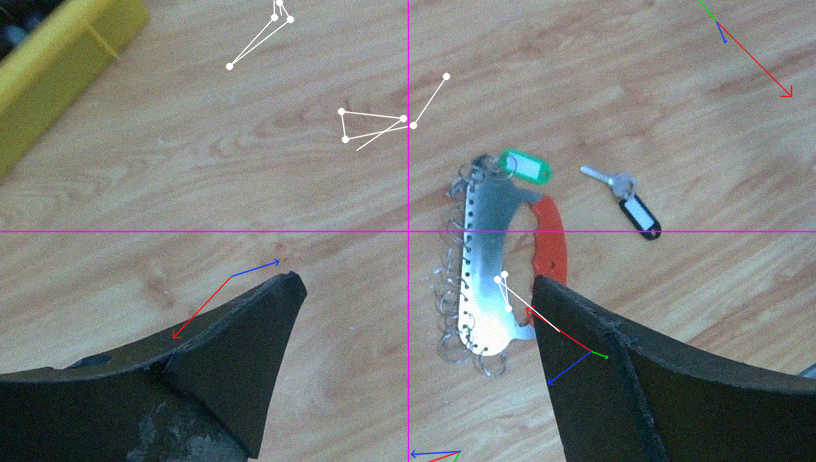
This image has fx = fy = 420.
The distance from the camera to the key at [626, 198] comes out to 36.3cm.
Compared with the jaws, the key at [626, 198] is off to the right.
